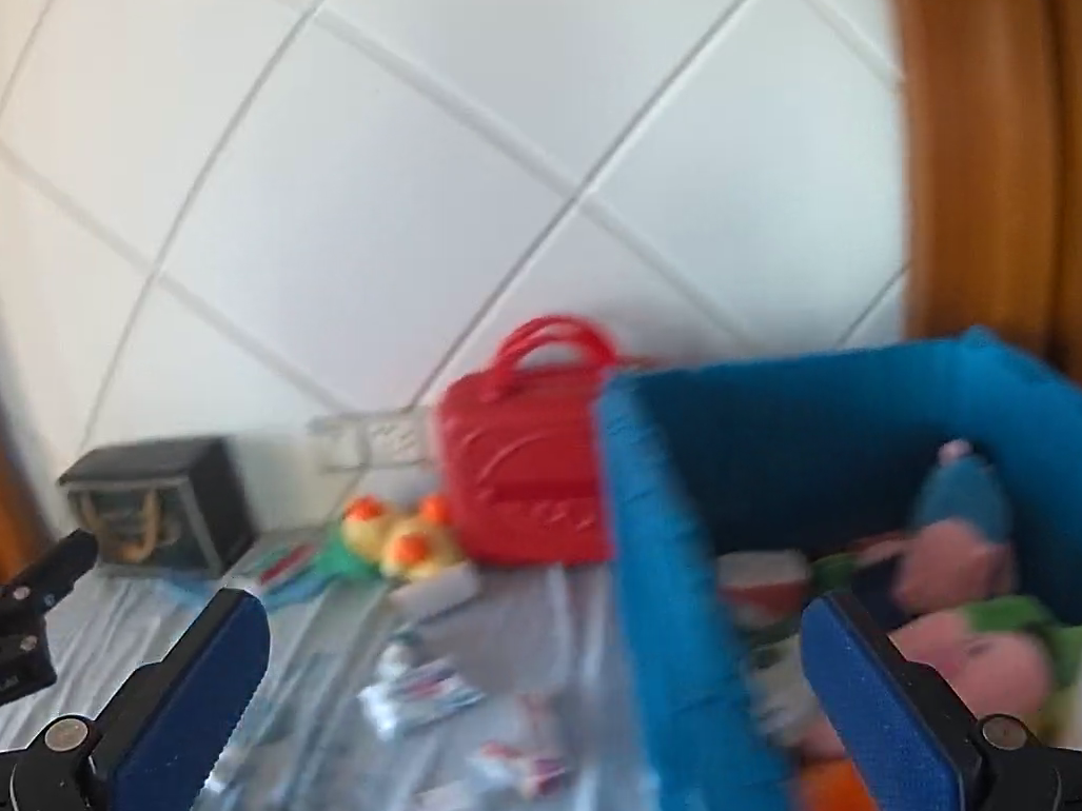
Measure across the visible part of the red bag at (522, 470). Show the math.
Actual size ≈ 29.6 cm
Edges: (516, 563), (534, 320)
Size in pixels = √((534 − 516)² + (563 − 320)²) = 244 px
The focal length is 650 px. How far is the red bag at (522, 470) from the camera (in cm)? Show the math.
Distance from the camera = focal length × actual size / size in pixels = 650 × 29.6 / 244 = 78.9 cm
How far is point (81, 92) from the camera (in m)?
0.688
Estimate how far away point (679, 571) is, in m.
0.307
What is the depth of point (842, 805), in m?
0.232
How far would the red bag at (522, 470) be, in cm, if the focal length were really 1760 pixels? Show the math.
Distance from the camera = focal length × actual size / size in pixels = 1760 × 29.6 / 244 = 213.5 cm
